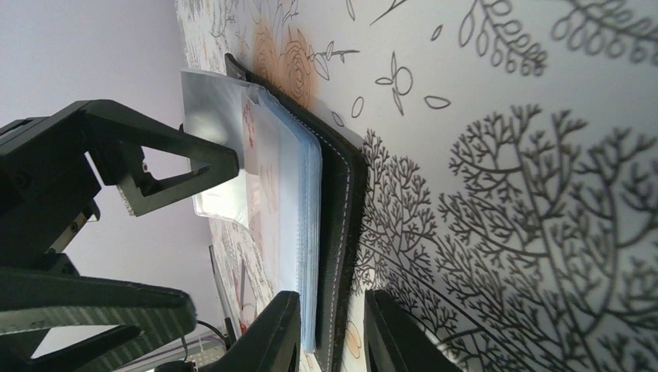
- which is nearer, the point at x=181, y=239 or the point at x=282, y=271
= point at x=282, y=271
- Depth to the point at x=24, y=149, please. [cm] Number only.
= 13.4
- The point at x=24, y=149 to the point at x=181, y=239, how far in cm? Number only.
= 66.1
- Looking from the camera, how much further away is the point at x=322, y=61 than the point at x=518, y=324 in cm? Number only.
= 4.6
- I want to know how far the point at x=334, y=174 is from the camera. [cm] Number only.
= 9.8
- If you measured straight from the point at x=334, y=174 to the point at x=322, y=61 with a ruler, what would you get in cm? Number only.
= 3.5
